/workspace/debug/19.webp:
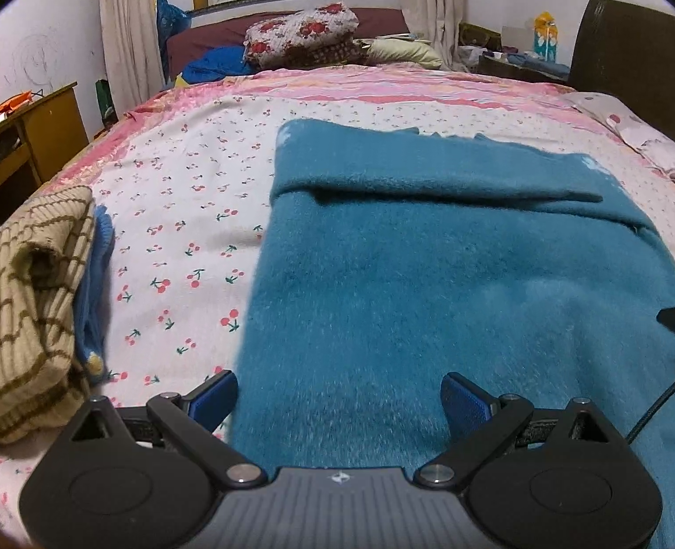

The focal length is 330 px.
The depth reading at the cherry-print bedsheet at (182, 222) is 269 millimetres.
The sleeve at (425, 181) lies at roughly 245 millimetres from the camera.
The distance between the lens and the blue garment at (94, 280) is 212 millimetres.
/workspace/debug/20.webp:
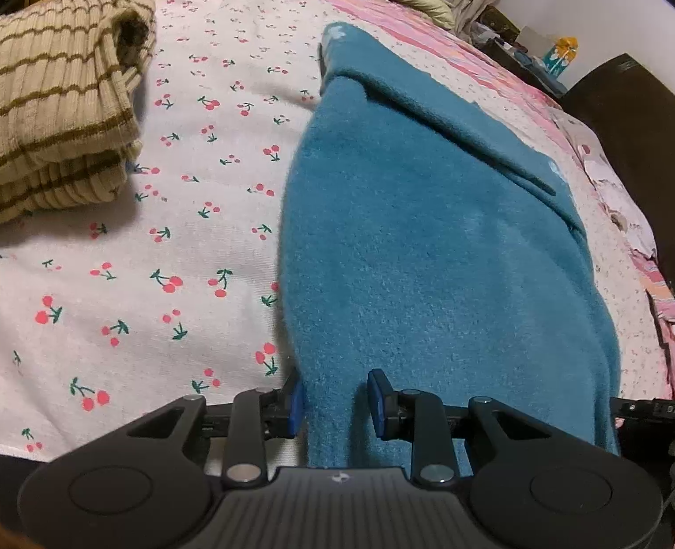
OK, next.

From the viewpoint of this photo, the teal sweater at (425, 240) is 218 millimetres away.
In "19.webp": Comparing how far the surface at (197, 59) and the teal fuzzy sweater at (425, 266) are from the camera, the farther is the surface at (197, 59).
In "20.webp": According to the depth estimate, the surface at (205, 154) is 200 millimetres from the camera.
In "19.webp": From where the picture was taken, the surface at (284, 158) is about 267 millimetres away.
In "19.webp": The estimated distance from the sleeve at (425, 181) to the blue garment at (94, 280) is 276 millimetres.
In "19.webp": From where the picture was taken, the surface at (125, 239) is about 264 millimetres away.
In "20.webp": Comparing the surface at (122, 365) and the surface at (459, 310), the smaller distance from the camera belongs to the surface at (122, 365).
